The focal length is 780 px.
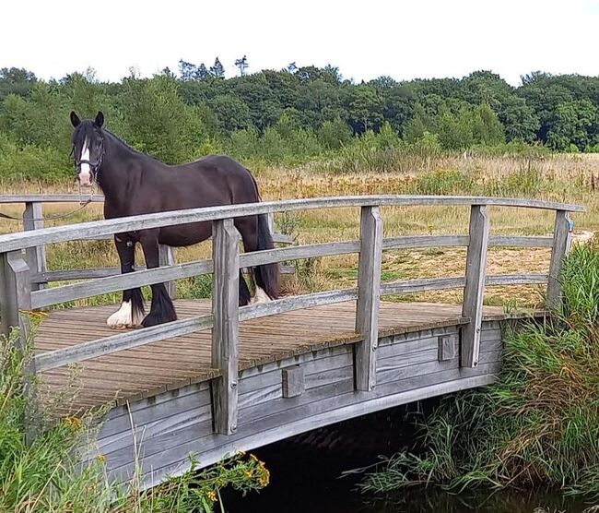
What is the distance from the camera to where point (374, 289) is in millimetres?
5098

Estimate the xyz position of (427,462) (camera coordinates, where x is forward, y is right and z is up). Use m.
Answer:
(6.08, 1.00, -1.61)

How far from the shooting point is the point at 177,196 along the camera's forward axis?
574cm

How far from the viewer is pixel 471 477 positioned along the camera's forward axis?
5910 mm

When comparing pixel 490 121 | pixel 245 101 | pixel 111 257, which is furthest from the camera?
pixel 245 101

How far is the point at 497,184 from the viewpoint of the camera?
16.8 meters

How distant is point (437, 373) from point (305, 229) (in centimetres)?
802

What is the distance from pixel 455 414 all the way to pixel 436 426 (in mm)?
194

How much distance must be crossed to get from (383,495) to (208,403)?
222cm

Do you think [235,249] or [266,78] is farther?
[266,78]

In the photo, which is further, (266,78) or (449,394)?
(266,78)

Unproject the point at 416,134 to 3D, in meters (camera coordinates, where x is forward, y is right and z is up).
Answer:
(43.50, 6.57, 6.83)

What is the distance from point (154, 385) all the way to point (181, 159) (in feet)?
70.6

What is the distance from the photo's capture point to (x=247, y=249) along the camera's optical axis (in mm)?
6367

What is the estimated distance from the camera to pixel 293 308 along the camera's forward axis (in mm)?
4734

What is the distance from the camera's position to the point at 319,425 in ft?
16.2

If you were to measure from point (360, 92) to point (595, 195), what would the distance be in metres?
51.4

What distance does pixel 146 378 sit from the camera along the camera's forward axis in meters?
4.05

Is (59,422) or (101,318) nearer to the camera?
(59,422)

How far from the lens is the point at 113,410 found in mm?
3734

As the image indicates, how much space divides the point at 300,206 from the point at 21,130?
3794 cm

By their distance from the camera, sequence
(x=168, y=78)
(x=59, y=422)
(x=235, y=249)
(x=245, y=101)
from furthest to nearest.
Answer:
(x=245, y=101), (x=168, y=78), (x=235, y=249), (x=59, y=422)

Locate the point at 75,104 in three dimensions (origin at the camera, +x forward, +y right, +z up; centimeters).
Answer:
(2738, -790, 534)
